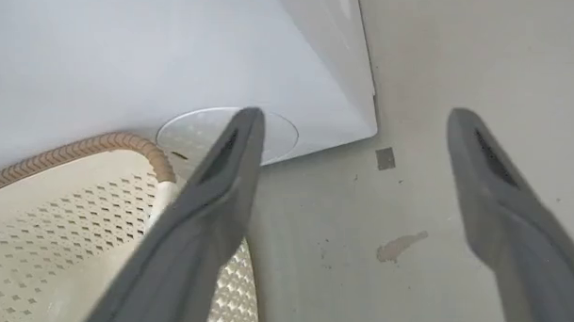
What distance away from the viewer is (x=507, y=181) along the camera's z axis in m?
0.085

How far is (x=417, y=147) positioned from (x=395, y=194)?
4.8 centimetres

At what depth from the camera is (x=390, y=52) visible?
46.4 cm

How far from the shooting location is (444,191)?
0.389m

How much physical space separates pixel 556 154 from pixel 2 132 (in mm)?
426

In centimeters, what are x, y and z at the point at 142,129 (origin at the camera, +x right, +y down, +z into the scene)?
(-10.8, -2.5, 36.3)

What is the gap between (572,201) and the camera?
34.2 centimetres

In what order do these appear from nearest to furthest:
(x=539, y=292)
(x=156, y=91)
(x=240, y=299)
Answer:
(x=539, y=292) < (x=156, y=91) < (x=240, y=299)

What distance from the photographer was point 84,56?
282 millimetres

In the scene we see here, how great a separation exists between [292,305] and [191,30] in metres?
0.253

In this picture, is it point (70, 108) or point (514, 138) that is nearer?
point (70, 108)

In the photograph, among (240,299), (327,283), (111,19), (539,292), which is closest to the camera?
(539,292)

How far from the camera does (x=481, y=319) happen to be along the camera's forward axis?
1.127 ft

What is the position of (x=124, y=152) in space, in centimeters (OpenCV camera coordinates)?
(-12.0, -0.7, 36.2)

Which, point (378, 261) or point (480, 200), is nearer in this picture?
point (480, 200)

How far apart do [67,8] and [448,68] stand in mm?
326

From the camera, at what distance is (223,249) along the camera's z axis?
0.287 ft

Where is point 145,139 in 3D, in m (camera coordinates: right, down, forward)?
(-0.099, -0.016, 0.342)

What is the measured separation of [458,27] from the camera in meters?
0.439

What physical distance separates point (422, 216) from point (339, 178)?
0.279 ft

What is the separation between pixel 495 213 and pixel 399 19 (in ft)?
1.426

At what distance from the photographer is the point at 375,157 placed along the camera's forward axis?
428 millimetres

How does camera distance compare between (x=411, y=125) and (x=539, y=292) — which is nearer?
(x=539, y=292)
